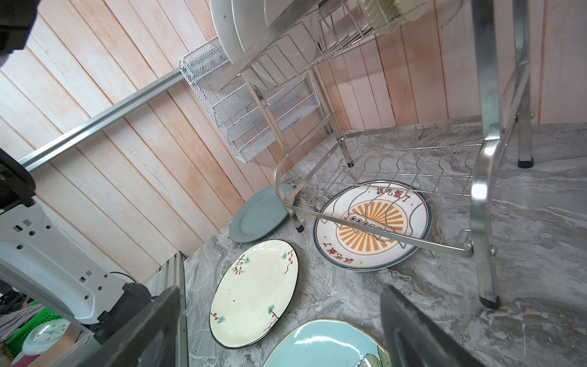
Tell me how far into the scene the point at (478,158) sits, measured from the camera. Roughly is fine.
The z-distance from the camera to the point at (478,158) is 19 centimetres.
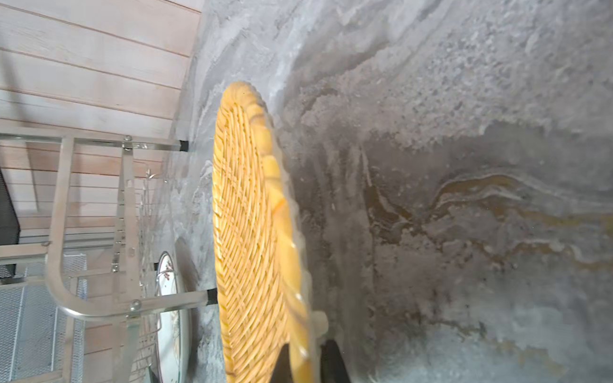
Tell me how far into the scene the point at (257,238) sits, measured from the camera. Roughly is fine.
The z-distance from the camera to the point at (257,238) is 15 centimetres.
